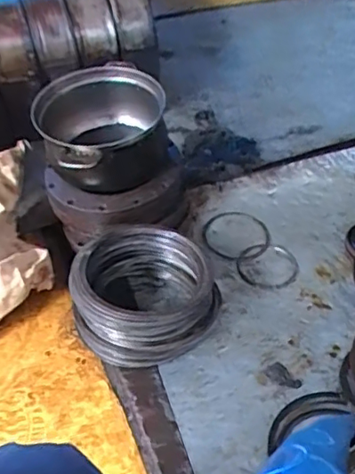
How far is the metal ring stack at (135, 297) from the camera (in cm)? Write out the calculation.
Opposite edges: (70, 296), (221, 296)
Actual size ~ 28.3 cm
Size in the image = 221 - 70 = 151 px
Focal length ~ 570 px
Depth = focal length * actual size / size in the image = 570 * 28.3 / 151 = 106.8 cm
